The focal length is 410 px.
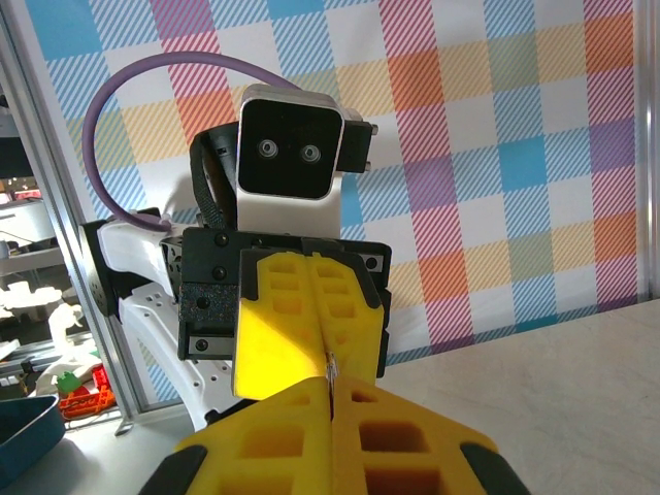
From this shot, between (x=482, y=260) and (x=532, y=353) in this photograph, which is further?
(x=482, y=260)

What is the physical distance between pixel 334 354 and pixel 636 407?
0.575 m

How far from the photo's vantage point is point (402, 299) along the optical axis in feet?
2.474

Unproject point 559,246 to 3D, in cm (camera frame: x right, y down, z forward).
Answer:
(44.8, -0.4, 77.0)

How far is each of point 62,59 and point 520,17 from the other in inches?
28.92

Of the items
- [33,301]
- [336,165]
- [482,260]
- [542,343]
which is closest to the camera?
[336,165]

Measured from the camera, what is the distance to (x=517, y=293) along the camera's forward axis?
0.780 metres

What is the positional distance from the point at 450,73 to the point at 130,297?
59.9cm

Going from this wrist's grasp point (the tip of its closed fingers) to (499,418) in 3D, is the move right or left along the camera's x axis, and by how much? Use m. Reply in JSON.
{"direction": "right", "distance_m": 0.230}

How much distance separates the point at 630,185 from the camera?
761 mm

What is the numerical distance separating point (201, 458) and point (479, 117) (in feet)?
2.449

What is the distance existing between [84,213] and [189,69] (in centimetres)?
29.1

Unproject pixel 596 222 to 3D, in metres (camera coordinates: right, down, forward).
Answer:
(0.519, -0.051, 0.769)

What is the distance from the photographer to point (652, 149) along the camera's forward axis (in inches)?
28.87

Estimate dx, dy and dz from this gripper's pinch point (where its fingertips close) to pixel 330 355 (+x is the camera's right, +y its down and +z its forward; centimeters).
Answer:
(0.0, -0.5, 2.2)

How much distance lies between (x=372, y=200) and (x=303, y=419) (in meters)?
0.652

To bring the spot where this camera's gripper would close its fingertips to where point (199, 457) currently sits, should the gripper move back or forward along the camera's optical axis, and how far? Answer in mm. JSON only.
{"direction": "back", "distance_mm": 32}

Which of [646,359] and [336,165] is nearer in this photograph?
[336,165]

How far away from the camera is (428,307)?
76.4 cm

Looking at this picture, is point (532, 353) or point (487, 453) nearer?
point (487, 453)

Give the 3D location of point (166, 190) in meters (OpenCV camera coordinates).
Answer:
(-0.263, -0.097, 0.671)

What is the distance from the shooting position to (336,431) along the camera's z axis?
6.8cm

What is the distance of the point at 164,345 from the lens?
445 millimetres

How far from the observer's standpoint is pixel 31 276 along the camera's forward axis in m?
1.057

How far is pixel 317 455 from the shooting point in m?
0.061

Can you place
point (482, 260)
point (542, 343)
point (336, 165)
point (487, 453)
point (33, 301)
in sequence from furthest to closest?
1. point (33, 301)
2. point (482, 260)
3. point (542, 343)
4. point (336, 165)
5. point (487, 453)

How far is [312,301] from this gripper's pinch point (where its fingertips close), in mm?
49
